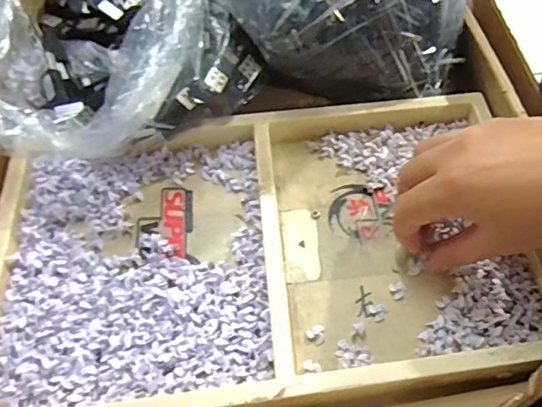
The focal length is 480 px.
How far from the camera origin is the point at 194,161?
13.66 inches

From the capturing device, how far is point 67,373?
261 mm

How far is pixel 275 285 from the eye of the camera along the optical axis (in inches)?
10.67

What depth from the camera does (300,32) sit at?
0.302 metres

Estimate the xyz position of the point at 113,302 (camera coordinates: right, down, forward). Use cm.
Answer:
(-8.8, 5.7, 28.2)

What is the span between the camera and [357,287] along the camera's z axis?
0.284 meters

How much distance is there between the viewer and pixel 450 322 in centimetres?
26.1

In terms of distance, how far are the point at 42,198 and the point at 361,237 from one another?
0.204 metres

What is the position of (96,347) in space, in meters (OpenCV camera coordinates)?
(-0.093, 0.078, 0.270)

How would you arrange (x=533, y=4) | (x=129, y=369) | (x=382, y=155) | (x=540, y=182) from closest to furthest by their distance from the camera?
(x=540, y=182) < (x=129, y=369) < (x=382, y=155) < (x=533, y=4)

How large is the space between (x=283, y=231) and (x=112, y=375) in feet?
0.416

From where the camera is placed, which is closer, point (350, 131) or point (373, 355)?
point (373, 355)

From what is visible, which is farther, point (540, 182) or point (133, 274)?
point (133, 274)

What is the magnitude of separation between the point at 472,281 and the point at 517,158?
9.2cm

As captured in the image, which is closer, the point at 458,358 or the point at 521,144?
the point at 521,144

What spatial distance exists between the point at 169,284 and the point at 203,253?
0.030 metres

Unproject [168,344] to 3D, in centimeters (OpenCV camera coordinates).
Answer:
(-5.5, 7.7, 26.8)

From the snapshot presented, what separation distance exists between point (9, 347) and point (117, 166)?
132 mm

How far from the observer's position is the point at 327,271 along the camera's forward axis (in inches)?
11.50

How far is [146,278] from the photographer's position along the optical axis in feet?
0.964

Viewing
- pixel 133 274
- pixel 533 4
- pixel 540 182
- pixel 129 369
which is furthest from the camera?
pixel 533 4

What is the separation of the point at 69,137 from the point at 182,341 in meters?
0.133

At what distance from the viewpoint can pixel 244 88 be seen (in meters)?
0.345
